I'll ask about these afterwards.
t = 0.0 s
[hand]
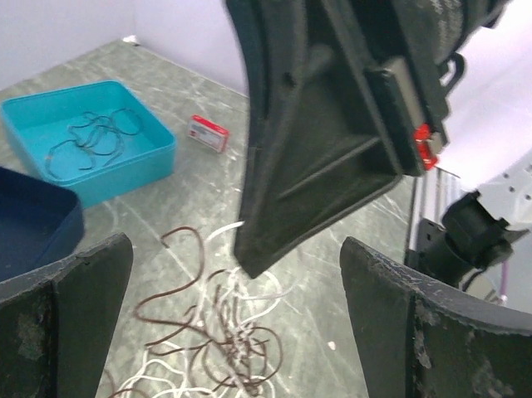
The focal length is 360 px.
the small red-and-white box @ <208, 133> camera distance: 60.1 centimetres
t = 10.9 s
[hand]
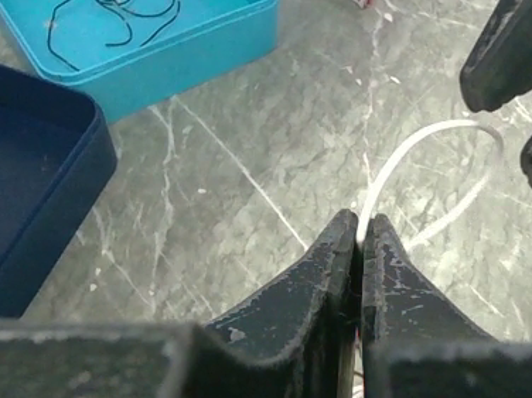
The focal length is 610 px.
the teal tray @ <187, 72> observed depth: 47.8 centimetres
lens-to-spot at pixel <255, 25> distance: 47.9 centimetres
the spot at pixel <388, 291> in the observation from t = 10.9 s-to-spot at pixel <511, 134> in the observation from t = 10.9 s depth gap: 38.8 centimetres
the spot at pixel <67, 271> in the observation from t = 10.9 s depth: 41.9 centimetres
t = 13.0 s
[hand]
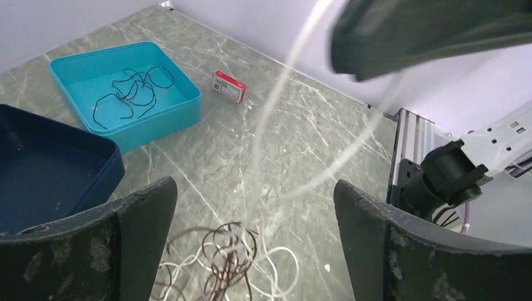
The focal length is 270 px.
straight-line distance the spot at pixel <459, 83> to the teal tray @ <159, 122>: 65.0 centimetres
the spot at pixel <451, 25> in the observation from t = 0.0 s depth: 14.9 centimetres
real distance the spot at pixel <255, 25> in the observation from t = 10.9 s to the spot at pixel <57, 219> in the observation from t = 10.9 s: 20.2 centimetres
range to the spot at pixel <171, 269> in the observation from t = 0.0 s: 44.0 centimetres
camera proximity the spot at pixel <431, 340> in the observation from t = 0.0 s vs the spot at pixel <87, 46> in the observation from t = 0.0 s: the spot at pixel <431, 340> in the observation from t = 0.0 s
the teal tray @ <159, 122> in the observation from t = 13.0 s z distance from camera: 43.8 centimetres
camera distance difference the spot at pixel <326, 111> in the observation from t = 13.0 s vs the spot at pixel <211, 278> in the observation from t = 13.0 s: 27.0 centimetres
